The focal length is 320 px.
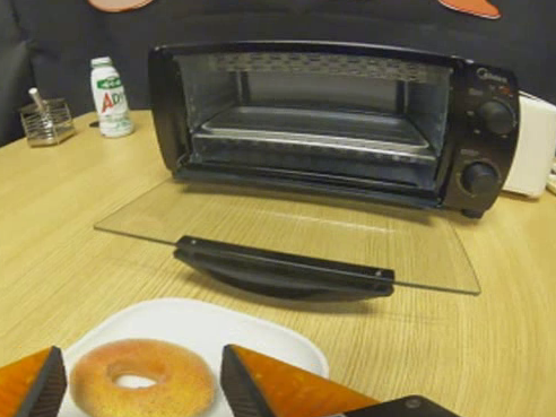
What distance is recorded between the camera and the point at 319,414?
93 millimetres

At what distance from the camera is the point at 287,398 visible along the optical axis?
10.2 cm

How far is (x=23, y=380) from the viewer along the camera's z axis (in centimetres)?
7.5

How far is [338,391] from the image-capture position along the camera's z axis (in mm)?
110

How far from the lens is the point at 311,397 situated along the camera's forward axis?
0.341 ft
